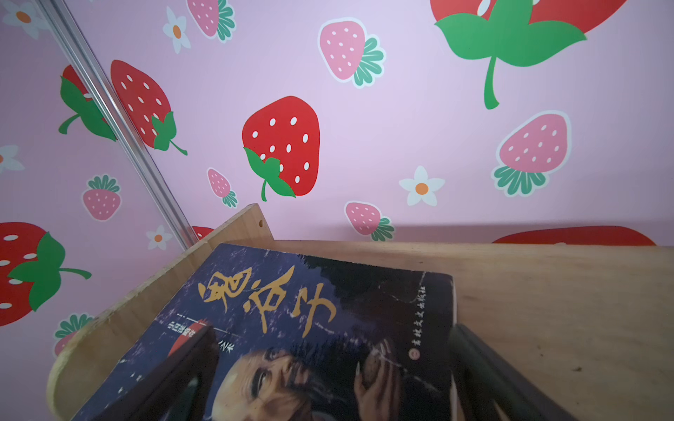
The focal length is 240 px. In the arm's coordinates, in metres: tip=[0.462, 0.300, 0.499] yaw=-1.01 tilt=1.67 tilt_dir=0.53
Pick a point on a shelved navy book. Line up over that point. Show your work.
Shelved navy book: pixel (333, 332)
Spot straight below the gripper: (358, 409)
Offset right in the image ~ -0.010 m
Offset up in the image ~ 0.035 m
Image right, in the arm's axes = (cos(yaw), sin(yaw)) = (cos(-1.01), sin(-1.01)) = (0.532, -0.847)
Image up, in the arm's axes = (-sin(yaw), cos(yaw)) = (0.847, 0.532)
Move = offset right * image right + offset up * image up = -0.010 * (0.532, -0.847) + 0.035 * (0.847, 0.532) = (0.024, 0.027) m
New position = tip + move = (0.462, 0.300) + (0.024, 0.027) = (0.486, 0.327) m
Length of the move = sqrt(0.024**2 + 0.027**2) = 0.036 m
Lined up to begin with (within 0.02 m)? 0.036 >= 0.02, so no
